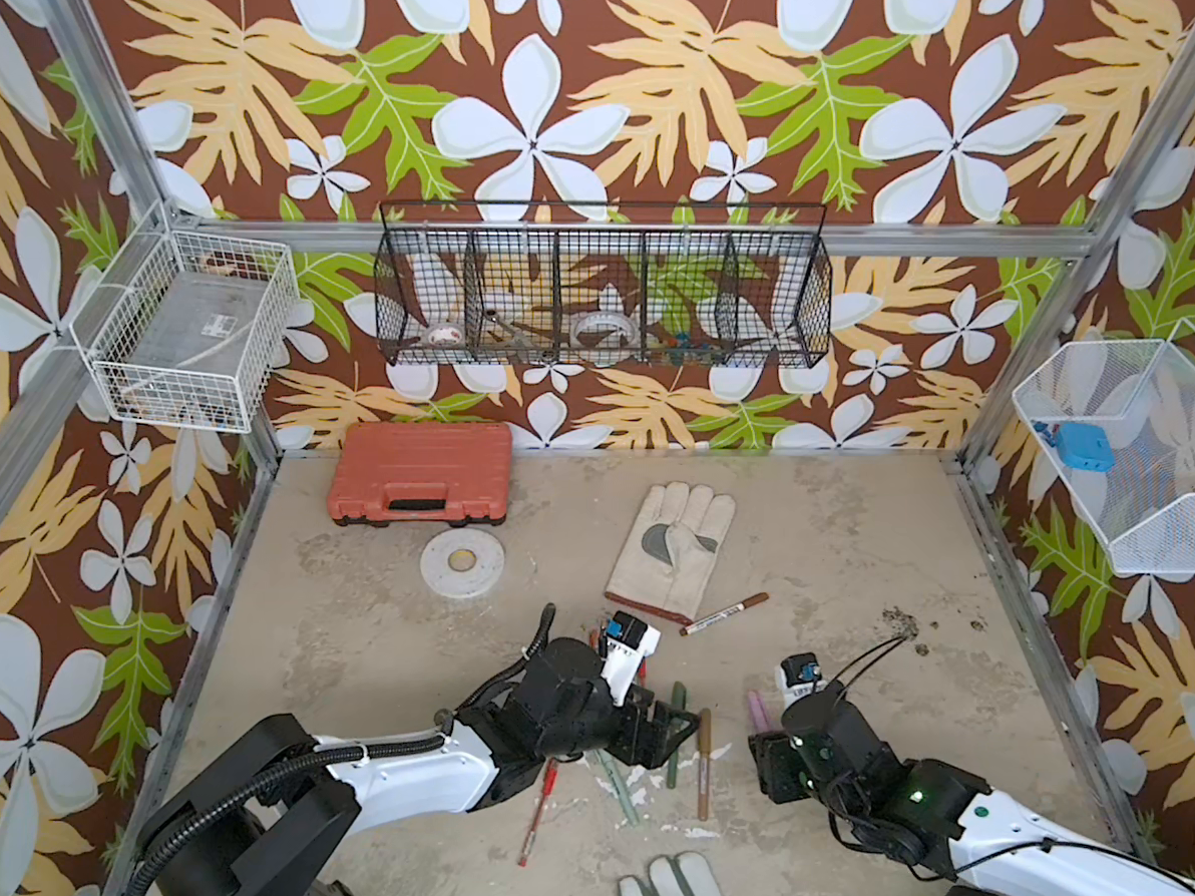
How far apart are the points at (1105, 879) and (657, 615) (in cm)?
60.2
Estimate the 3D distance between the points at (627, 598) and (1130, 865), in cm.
63.7
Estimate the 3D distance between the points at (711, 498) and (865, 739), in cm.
56.2
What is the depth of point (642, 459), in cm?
126.8
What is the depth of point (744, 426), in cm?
123.2
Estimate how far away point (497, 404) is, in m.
1.19
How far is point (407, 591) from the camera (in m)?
1.06
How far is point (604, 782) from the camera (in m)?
0.89
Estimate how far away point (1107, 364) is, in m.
0.96
